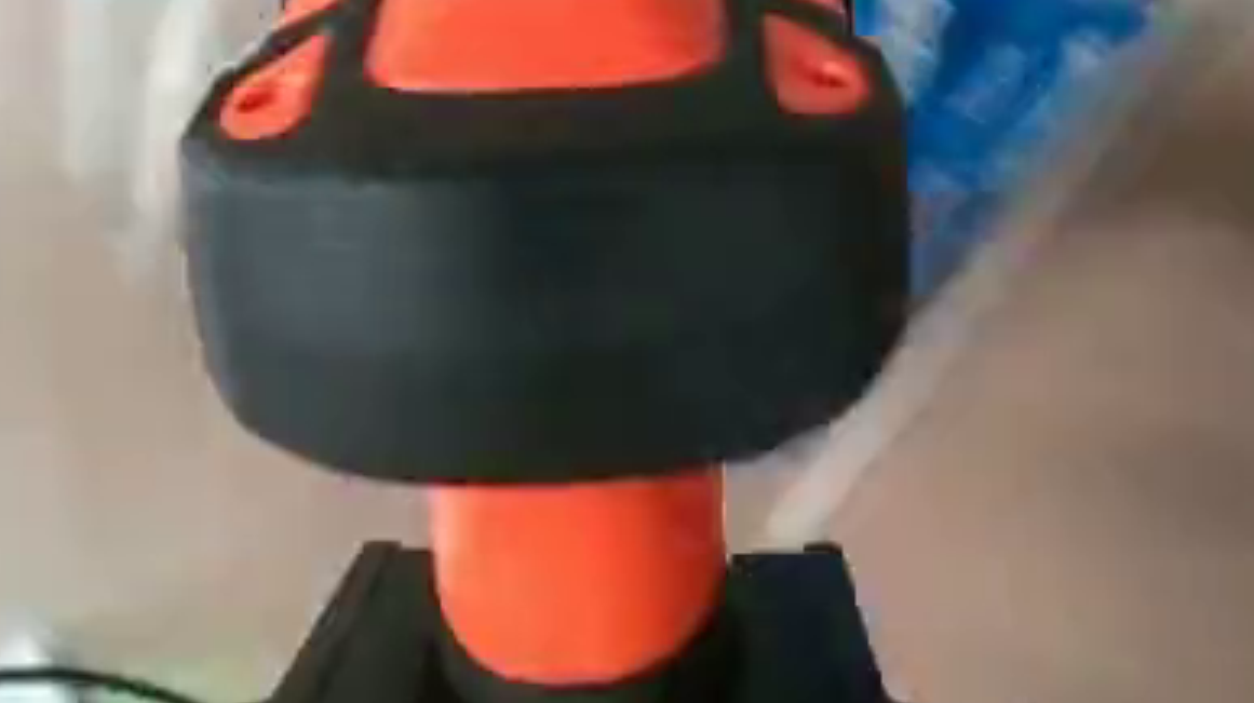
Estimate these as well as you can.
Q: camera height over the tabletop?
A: 0.288 m
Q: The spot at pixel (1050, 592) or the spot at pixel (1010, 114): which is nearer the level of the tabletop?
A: The spot at pixel (1050, 592)
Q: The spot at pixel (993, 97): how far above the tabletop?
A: 0.057 m
